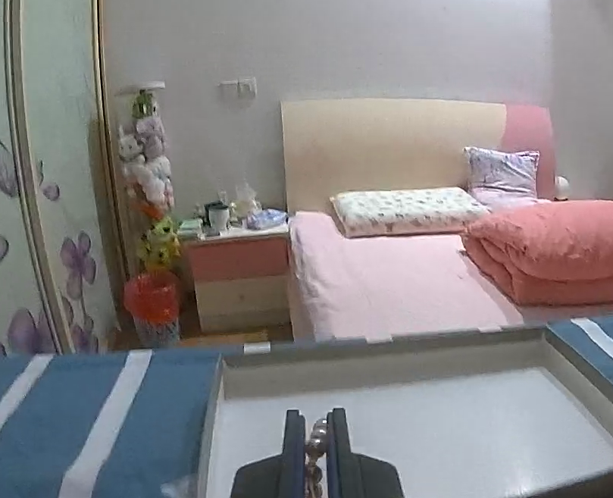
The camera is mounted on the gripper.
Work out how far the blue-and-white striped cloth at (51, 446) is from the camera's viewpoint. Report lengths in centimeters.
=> 32.9 centimeters
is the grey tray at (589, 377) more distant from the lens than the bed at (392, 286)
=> no
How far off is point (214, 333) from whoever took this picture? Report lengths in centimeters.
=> 214.1 centimeters
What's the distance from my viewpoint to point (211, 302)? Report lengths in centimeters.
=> 212.0 centimeters
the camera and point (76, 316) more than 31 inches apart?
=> yes
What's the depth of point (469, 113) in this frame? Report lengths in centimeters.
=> 227.3 centimeters
